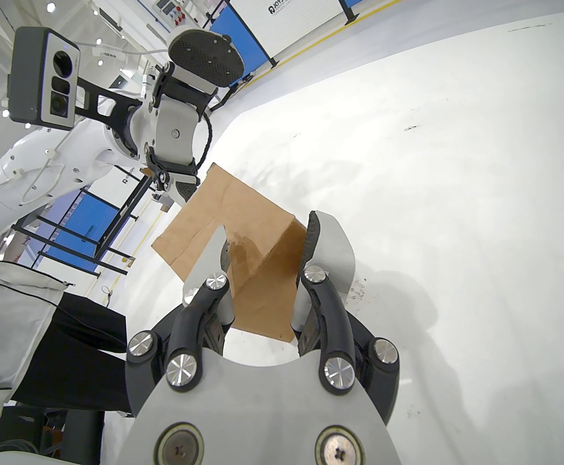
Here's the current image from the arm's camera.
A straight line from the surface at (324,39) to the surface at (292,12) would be 47.5 cm long.
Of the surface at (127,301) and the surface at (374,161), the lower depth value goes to the surface at (374,161).
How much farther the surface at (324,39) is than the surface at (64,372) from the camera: 169.2 cm.
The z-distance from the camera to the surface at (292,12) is 221.9 cm.
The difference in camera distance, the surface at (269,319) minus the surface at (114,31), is -339.0 cm.
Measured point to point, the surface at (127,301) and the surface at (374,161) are 55.0 cm apart.
